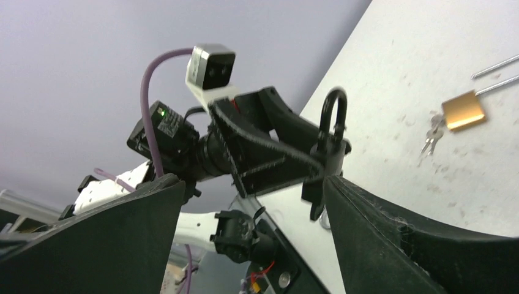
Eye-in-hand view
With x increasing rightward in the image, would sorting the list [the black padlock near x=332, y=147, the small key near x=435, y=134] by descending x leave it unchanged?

no

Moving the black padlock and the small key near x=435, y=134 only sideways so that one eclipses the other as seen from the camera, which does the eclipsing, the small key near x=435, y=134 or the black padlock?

the black padlock

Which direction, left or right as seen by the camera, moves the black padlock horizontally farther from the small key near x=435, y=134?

left

